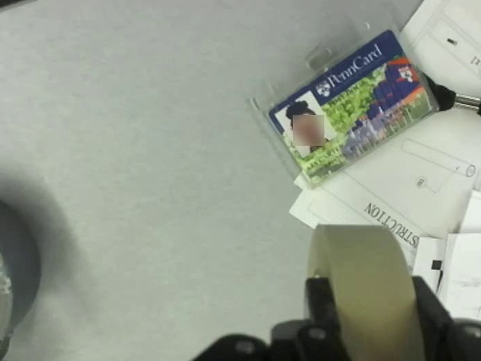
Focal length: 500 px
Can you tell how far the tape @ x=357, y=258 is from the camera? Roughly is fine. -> It's about 7 in away.
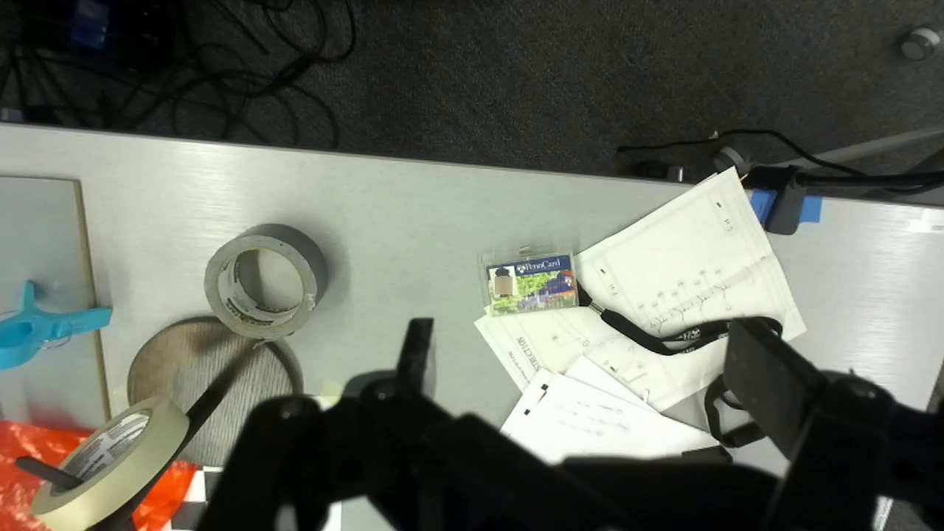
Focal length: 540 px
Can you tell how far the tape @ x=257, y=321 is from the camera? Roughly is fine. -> It's about 21 in away.
